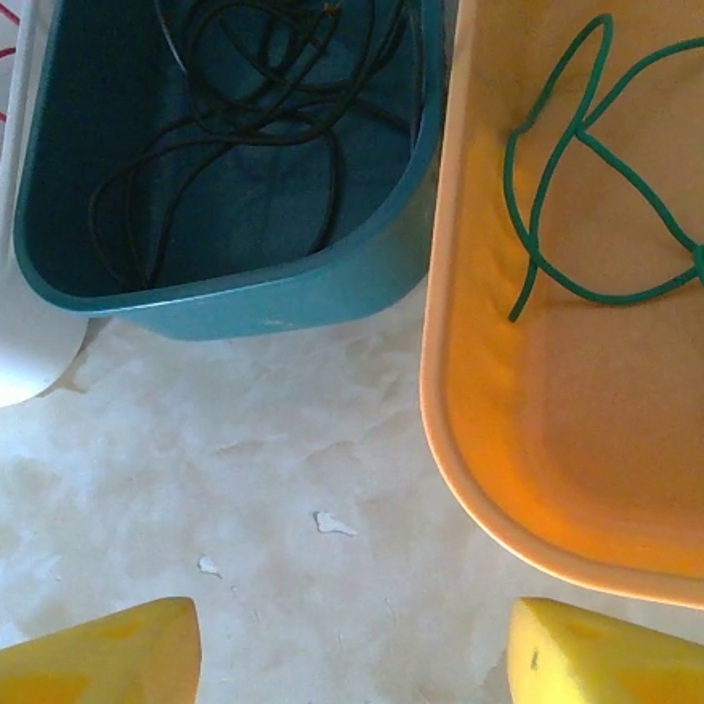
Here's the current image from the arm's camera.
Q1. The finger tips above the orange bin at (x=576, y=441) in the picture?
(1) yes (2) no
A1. 2

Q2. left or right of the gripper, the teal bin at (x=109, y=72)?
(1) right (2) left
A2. 2

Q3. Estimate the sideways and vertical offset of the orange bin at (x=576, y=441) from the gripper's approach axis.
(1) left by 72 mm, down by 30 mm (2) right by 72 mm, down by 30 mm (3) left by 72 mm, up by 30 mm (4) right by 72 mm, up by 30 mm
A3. 2

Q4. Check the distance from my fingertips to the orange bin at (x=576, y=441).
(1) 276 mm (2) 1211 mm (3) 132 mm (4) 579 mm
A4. 3

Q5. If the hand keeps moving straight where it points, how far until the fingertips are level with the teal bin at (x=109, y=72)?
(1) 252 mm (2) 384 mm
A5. 1

